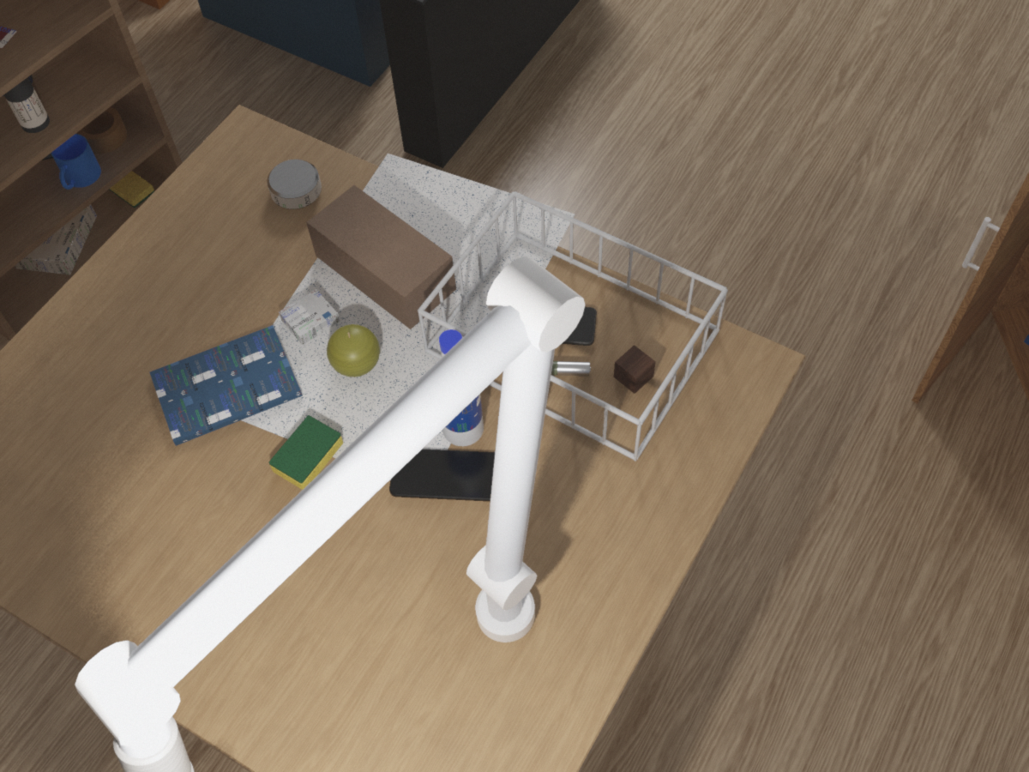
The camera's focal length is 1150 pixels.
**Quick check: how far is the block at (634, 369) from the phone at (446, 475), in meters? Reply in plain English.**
Roughly 0.31 m.

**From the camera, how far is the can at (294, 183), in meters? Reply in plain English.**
It's about 1.88 m away.

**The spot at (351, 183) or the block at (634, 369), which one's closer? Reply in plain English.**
The block at (634, 369), it seems.

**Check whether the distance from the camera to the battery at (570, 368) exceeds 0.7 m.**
yes

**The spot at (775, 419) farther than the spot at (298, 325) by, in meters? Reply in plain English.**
0.74 m, approximately.

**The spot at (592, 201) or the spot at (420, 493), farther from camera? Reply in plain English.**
I think the spot at (592, 201).

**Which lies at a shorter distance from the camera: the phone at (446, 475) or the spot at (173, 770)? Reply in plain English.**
Closer: the spot at (173, 770)

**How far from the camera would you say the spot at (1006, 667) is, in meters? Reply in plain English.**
About 2.18 m.

